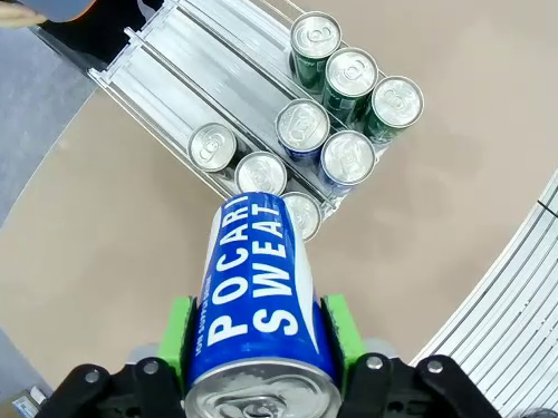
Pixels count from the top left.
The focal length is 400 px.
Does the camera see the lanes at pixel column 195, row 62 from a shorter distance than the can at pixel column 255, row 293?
No.

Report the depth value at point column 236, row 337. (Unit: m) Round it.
About 0.11 meters.

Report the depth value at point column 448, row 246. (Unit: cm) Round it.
About 50 centimeters.

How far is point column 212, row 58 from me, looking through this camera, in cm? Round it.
About 52 centimeters.

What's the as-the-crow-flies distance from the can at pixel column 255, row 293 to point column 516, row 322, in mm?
About 685 millimeters.

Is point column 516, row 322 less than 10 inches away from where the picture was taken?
No.

